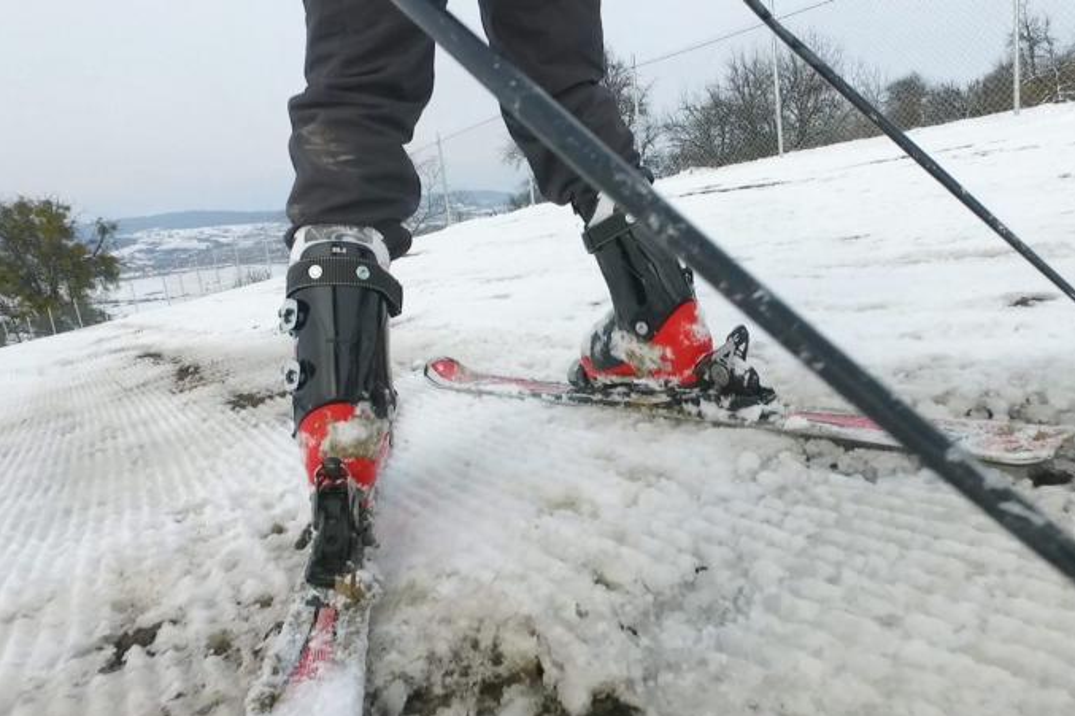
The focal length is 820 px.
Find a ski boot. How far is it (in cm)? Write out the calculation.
Pixel: (340, 384)
Edges: (334, 585), (340, 226)
Apparent span = √((340 − 334)² + (585 − 226)²) = 359 px
True span ≈ 37.9 cm
Depth = focal length × true span ÷ apparent span = 820 × 37.9 ÷ 359 = 86.6 cm
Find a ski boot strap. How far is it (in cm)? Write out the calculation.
Pixel: (345, 278)
Edges: (288, 267), (402, 289)
Apparent span = √((402 − 288)² + (289 − 267)²) = 116 px
True span ≈ 12.3 cm
Depth = focal length × true span ÷ apparent span = 820 × 12.3 ÷ 116 = 86.9 cm
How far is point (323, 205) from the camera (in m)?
0.879
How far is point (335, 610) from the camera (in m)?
0.811
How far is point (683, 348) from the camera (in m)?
0.966
